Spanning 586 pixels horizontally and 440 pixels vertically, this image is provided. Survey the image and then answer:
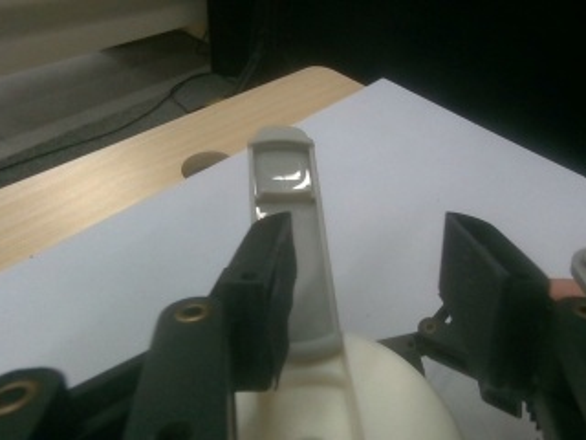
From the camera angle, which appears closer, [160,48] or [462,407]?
[462,407]

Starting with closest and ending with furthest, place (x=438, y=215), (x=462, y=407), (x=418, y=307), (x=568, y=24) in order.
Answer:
(x=462, y=407)
(x=418, y=307)
(x=438, y=215)
(x=568, y=24)

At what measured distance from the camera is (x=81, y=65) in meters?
1.742

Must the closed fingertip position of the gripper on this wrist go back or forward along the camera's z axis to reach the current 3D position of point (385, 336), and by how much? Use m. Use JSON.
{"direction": "forward", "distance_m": 0.130}

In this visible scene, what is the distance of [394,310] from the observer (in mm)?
254

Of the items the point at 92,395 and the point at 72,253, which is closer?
the point at 92,395

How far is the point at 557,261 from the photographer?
291 millimetres

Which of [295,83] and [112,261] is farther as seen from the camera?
[295,83]

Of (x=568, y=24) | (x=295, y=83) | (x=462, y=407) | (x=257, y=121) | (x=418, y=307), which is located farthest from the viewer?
(x=568, y=24)

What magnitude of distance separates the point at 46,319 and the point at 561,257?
0.357 metres

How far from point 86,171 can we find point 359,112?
0.873 ft

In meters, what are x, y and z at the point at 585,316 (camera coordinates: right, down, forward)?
(0.048, 0.016, 0.061)

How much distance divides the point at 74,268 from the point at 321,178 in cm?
19.1

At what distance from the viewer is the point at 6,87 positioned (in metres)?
1.583

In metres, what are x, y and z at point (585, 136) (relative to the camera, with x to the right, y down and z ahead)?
(0.514, -0.147, 0.650)

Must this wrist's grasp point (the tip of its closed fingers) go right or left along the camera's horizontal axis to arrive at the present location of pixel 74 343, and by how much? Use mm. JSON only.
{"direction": "left", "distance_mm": 141}

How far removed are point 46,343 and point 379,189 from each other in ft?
0.830

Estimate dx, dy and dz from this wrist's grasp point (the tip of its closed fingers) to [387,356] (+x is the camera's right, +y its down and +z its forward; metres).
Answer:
(0.006, 0.033, 0.000)

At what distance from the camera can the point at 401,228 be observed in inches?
12.01

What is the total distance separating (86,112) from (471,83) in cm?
134.1

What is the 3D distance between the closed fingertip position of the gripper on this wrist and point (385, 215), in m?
0.210

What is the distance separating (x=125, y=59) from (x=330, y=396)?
199.6 cm

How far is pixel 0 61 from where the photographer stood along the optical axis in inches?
47.02

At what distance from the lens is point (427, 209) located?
32.1cm

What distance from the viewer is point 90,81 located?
166.1 cm

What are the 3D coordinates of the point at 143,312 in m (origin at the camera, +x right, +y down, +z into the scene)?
(-0.088, 0.055, 0.244)

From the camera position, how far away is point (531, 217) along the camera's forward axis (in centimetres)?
32.4
